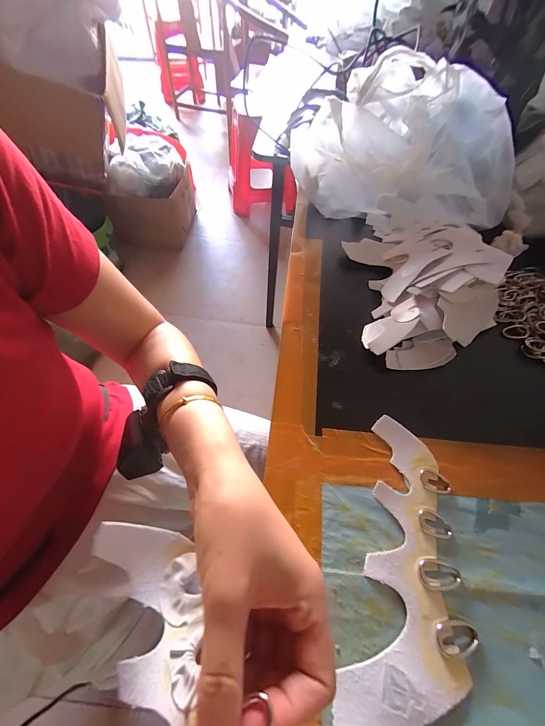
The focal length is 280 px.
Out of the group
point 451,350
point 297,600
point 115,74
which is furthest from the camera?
point 115,74

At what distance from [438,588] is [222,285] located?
4.482ft

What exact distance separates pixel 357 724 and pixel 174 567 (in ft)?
0.488

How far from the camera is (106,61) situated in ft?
3.358

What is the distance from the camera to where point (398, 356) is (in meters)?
0.320

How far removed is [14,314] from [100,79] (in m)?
1.353

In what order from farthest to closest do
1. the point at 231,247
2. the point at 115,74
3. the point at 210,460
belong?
1. the point at 231,247
2. the point at 115,74
3. the point at 210,460

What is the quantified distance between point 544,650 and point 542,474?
13.3 centimetres

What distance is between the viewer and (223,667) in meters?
0.122

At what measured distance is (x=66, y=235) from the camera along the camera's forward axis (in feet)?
0.653

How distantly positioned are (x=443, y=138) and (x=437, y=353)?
339 mm

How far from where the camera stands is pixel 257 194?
63.81 inches

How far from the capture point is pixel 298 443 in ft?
0.894

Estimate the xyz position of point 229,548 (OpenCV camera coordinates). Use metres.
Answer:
(-0.022, 0.094, 0.142)

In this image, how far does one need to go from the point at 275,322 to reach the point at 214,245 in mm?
644

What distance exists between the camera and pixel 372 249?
41.8 centimetres

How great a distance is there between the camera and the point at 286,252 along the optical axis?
1.556 m

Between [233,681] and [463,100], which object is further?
[463,100]

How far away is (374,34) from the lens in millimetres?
489

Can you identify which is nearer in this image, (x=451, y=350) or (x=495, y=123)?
(x=451, y=350)

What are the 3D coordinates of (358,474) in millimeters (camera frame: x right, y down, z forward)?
(79, 102, 259)

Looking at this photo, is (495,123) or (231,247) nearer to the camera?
(495,123)

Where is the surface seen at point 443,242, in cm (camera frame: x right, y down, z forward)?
(22.0, -15.5, 36.4)
